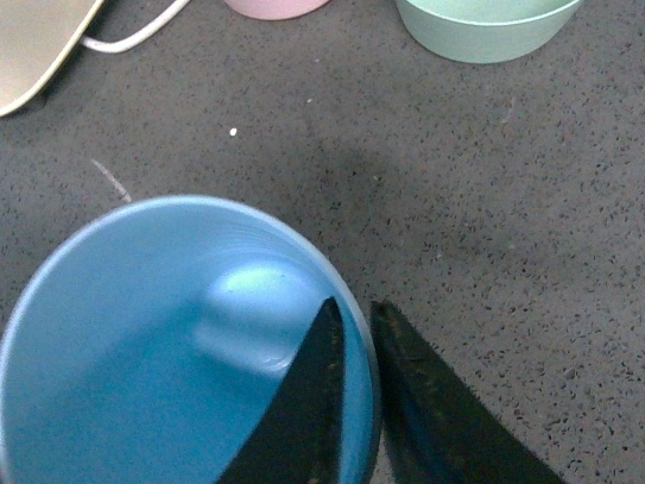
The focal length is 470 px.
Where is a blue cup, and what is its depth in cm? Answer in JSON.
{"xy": [151, 341], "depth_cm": 13.9}
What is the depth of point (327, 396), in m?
0.070
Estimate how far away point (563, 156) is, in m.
0.241
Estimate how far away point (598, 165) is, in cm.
23.6
